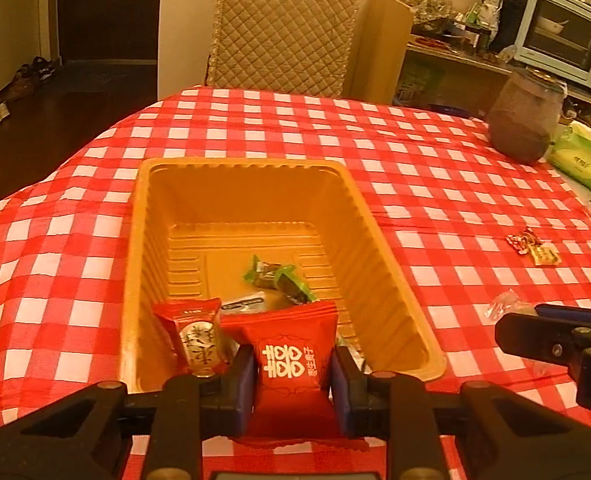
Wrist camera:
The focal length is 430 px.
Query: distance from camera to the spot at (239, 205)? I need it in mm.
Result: 456
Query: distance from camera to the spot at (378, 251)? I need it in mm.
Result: 369
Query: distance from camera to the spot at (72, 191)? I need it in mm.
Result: 458
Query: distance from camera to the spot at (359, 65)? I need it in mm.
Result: 1493
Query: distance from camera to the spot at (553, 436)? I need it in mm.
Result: 63
